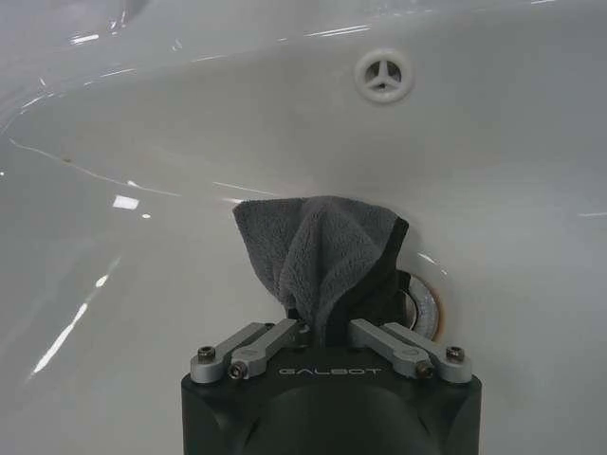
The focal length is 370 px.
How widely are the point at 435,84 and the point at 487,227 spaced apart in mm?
89

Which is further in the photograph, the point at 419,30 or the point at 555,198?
the point at 555,198

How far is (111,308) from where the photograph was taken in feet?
0.875

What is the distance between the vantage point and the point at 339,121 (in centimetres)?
20.1

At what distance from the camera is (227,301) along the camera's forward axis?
0.818 ft

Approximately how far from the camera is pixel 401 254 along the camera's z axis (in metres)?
0.231

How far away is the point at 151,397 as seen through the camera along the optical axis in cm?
24.4

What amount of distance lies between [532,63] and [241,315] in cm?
20.8

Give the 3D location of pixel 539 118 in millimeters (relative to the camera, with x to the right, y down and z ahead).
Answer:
(113, -53, 172)

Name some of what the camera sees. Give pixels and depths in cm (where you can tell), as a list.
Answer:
- towel (318, 256)
- metal drain (424, 305): 21.4 cm

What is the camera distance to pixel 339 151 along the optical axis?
0.216 meters

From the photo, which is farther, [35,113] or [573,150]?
[35,113]

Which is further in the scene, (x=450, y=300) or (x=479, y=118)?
(x=450, y=300)

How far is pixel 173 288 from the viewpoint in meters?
0.260

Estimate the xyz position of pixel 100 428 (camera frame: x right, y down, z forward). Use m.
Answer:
(-0.132, 0.132, 0.244)

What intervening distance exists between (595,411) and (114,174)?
1.030ft

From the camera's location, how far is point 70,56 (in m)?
0.246

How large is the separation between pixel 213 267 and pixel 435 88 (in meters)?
0.177
